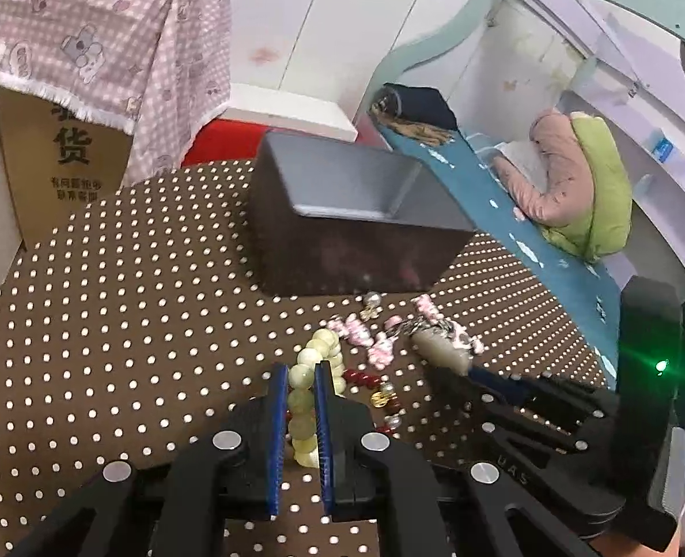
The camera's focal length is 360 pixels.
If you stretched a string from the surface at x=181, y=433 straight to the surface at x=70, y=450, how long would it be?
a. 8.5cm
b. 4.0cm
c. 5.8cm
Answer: c.
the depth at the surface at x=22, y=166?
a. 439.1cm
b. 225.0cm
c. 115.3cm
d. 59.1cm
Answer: d.
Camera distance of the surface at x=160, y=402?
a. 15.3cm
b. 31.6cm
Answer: a.
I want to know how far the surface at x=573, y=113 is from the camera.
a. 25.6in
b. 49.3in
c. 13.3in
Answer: b.
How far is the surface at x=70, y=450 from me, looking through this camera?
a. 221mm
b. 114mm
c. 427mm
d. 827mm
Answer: b.
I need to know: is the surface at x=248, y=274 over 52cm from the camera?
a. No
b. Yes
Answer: a.
